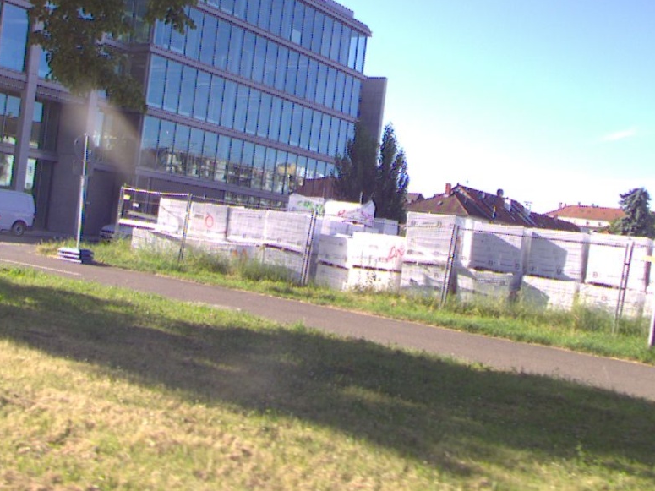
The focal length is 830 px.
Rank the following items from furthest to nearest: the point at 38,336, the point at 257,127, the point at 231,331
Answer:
the point at 257,127
the point at 231,331
the point at 38,336

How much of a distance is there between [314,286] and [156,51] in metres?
32.4

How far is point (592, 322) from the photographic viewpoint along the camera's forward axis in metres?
16.3

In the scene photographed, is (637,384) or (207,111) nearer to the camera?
(637,384)

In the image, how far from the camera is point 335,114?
64123mm

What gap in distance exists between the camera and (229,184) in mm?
54873

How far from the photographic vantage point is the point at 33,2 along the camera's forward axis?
31.3 feet

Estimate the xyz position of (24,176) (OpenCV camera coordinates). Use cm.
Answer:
(-1530, -337, 4141)

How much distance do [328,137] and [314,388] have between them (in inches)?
2228

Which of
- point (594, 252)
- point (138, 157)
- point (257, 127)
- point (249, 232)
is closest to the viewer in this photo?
point (594, 252)

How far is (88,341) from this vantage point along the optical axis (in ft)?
29.7

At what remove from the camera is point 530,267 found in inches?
733

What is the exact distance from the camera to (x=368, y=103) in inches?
2752

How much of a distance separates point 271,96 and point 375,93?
1438 cm

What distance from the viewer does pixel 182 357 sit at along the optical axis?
8.99 m

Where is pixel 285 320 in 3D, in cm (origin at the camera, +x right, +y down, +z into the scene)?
(-71, 120, 1382)

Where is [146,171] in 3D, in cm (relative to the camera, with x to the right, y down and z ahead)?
(-1066, -413, 4847)

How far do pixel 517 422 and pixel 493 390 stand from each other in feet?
4.76

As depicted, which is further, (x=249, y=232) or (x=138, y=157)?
(x=138, y=157)

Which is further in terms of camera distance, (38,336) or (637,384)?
(637,384)

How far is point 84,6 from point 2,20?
1350 inches

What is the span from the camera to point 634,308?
16.5 m

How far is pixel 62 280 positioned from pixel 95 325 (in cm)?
491
